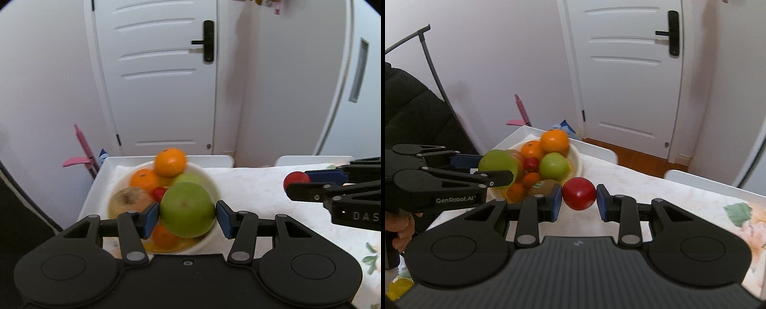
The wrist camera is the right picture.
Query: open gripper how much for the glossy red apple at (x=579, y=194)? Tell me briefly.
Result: Somewhere near 2.7 centimeters.
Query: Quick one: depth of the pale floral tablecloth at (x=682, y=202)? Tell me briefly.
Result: Estimated at 26.5 centimeters.
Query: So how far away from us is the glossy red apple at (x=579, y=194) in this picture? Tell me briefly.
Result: Somewhere near 13.5 centimeters.
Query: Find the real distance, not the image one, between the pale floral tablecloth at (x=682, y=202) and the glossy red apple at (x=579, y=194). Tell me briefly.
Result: They're about 23.6 centimeters apart.
